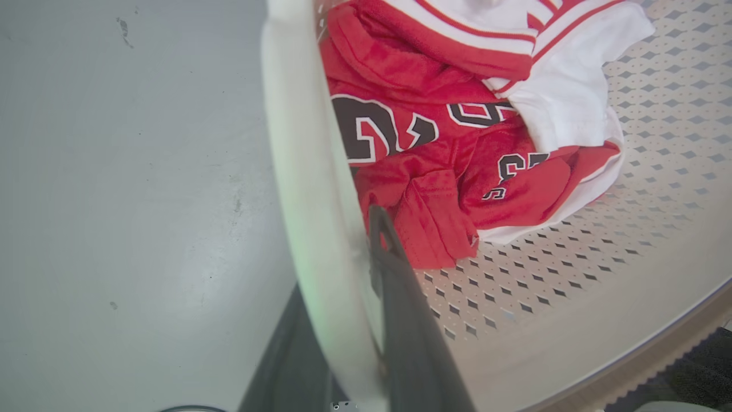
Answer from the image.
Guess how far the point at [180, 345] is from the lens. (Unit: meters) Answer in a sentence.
In camera coordinates, the point at [180, 345] has a depth of 0.311m.

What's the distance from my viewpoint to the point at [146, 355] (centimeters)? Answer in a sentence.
In camera coordinates, the point at [146, 355] has a depth of 30.7cm.

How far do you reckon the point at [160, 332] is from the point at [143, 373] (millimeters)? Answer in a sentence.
Measured point to point, the point at [160, 332] and the point at [143, 373] are 56mm apart.

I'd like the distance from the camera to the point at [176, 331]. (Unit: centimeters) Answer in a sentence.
In camera coordinates, the point at [176, 331] has a depth of 30.8cm.

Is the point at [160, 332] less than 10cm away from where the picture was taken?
No.

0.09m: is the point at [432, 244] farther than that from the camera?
Yes.

